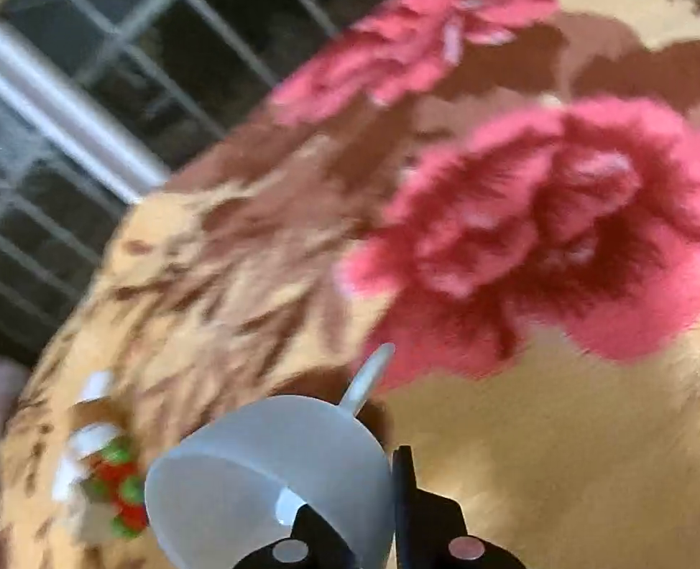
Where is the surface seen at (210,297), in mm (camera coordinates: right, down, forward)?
(-107, 8, 327)

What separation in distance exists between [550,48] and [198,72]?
0.47m

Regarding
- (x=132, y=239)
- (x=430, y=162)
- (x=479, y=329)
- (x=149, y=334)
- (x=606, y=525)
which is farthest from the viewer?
(x=132, y=239)

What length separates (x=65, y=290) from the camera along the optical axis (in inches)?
29.01

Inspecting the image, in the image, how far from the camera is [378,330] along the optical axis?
20.6 centimetres

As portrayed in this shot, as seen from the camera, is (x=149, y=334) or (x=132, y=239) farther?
(x=132, y=239)

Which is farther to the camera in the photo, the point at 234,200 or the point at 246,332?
the point at 234,200

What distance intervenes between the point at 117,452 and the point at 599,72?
394mm

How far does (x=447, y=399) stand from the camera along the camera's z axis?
0.17 m

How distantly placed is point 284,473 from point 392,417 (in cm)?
9.7

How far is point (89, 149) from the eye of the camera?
45.8cm

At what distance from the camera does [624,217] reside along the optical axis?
162 millimetres

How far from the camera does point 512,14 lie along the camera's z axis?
0.31 meters

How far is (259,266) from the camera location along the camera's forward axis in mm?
306

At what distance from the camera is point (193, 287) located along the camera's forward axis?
35.2 centimetres

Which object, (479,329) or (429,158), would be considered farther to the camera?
(429,158)

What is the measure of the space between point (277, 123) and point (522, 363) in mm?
386

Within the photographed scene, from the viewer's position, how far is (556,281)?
16.6 centimetres

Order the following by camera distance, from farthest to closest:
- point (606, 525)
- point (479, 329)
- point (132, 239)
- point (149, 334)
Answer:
point (132, 239)
point (149, 334)
point (479, 329)
point (606, 525)

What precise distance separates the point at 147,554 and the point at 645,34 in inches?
18.60

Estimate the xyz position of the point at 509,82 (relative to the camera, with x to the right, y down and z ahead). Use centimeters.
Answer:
(10.2, -14.0, 26.3)

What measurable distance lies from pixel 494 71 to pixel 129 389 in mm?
372

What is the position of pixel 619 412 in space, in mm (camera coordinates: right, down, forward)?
(90, 40, 123)
